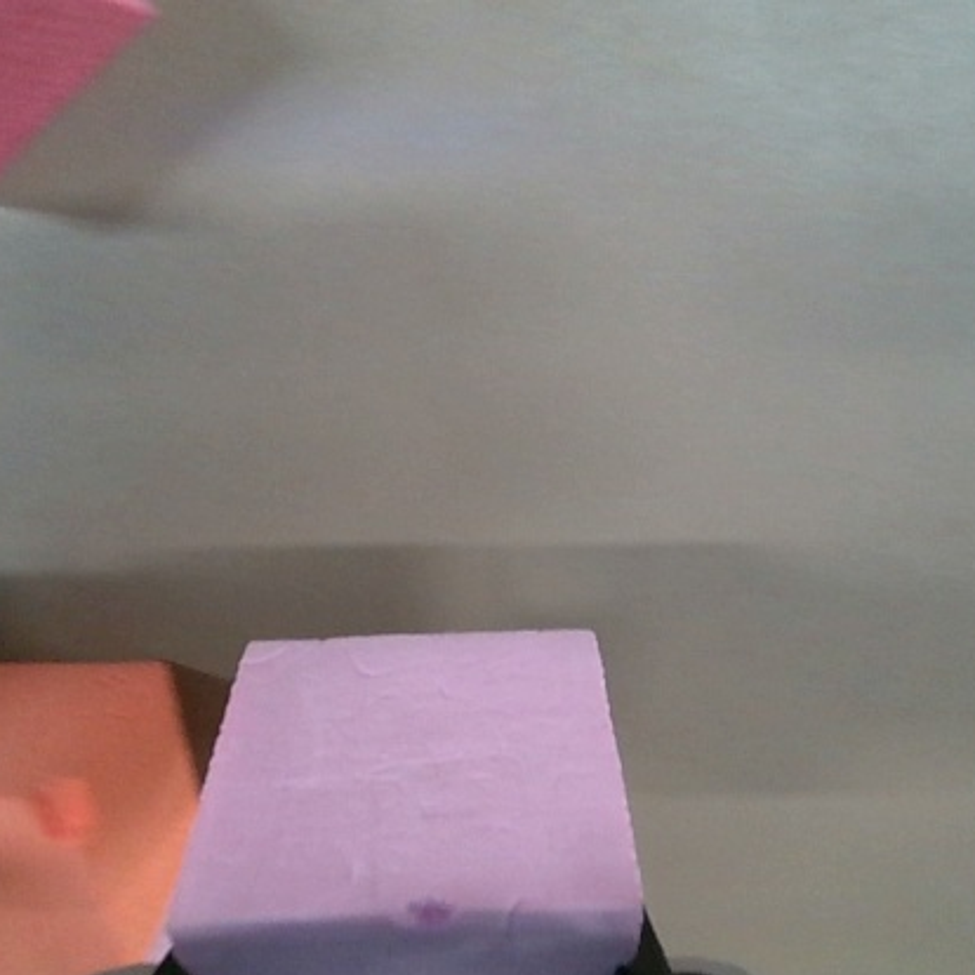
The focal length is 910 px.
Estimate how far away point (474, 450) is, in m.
0.222
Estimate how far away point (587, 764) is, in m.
0.136
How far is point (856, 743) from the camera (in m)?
0.252
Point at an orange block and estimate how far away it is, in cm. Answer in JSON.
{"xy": [8, 825], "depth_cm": 19.8}
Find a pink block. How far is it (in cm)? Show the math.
Location: (413, 872)
Edge pixels: (186, 859), (631, 844)
Apparent size = sqrt((631 - 186)**2 + (859 - 844)**2) = 445 px
Actual size ~ 6.0 cm
Distance = focal length * actual size / apparent size = 910 * 6.0 / 445 = 12.3 cm
